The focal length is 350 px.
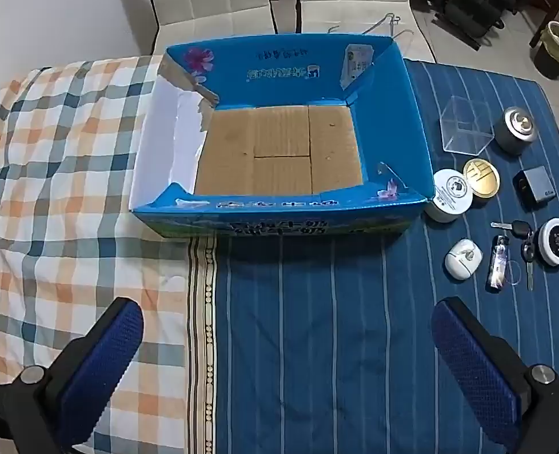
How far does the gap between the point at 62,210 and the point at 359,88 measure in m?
0.506

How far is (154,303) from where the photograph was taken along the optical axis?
44.1 cm

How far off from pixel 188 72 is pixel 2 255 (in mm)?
443

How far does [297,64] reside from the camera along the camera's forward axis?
46.1 cm

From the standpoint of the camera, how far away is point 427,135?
0.495 m

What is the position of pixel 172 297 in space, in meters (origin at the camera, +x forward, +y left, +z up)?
(0.443, 0.140, -0.095)

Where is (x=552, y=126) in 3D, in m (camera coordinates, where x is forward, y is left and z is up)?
(0.491, -0.514, 0.176)

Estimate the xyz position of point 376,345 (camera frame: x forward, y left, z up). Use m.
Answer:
(0.410, -0.120, -0.150)

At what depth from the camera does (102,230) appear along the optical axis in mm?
473

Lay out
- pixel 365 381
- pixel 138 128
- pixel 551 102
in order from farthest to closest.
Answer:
pixel 551 102 → pixel 138 128 → pixel 365 381

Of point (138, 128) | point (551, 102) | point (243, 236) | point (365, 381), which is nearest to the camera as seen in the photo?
point (365, 381)

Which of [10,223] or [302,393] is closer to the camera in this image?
[302,393]

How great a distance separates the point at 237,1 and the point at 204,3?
0.112 meters

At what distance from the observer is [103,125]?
53.2 centimetres

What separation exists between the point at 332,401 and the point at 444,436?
0.542 ft

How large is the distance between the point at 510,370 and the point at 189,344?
1.344 feet

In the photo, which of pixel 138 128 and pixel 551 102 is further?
pixel 551 102

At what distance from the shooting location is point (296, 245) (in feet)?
1.491

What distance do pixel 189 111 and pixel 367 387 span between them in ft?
1.486

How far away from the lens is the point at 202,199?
47.0 centimetres

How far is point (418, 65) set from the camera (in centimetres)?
53.7

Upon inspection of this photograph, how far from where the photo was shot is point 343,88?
490 millimetres

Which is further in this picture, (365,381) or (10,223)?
(10,223)
